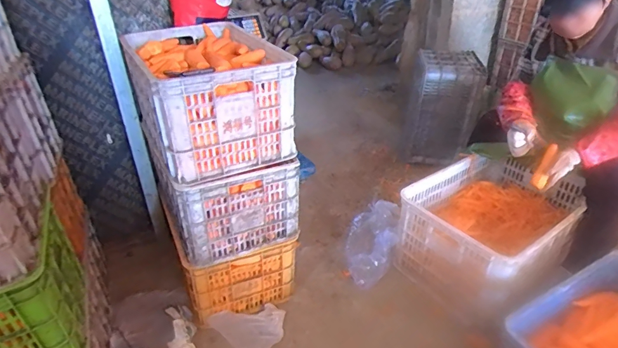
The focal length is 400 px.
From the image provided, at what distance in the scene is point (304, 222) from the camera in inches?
65.89

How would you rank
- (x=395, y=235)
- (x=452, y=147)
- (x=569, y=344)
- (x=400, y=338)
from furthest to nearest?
(x=452, y=147)
(x=395, y=235)
(x=400, y=338)
(x=569, y=344)

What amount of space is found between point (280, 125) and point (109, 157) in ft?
2.421

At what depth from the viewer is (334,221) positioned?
1.718 m

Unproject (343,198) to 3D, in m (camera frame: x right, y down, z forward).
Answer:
(0.159, 0.112, 1.825)

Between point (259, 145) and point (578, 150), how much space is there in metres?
1.004

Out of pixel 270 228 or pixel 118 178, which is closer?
pixel 270 228

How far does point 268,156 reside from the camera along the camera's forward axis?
108.9cm

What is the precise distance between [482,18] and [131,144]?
185.8 cm

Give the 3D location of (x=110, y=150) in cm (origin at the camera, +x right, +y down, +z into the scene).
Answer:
(-70.2, -8.2, 139.9)

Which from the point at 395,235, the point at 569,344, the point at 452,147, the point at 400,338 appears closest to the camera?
the point at 569,344

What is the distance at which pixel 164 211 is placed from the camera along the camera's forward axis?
57.32 inches

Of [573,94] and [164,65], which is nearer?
[164,65]

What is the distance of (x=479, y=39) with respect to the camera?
86.16 inches

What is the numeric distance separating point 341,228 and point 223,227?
2.355 ft

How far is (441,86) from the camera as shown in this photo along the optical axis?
72.43 inches

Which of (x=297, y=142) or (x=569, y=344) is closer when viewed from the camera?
(x=569, y=344)

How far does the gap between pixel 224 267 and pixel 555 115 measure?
1243 millimetres

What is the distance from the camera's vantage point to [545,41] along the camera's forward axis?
4.680 feet

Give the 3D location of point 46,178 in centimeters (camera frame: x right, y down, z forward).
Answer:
(-66.7, 1.0, 100.5)

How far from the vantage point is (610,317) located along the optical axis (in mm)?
1103

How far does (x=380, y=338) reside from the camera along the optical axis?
1.260 m

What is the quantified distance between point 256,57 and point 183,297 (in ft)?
2.693
